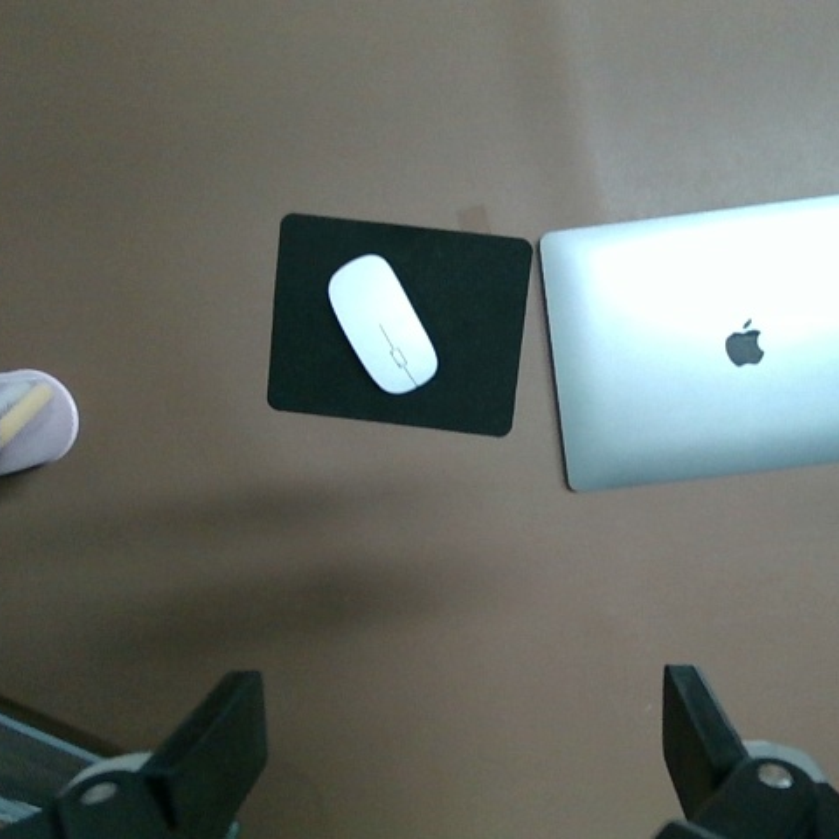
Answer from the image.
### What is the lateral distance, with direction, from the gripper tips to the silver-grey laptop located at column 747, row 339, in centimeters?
right: 19.8 cm

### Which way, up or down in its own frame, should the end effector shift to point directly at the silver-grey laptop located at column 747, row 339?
up

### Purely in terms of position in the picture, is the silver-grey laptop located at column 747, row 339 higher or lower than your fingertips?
higher

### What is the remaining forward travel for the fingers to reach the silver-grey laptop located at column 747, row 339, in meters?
0.386 m

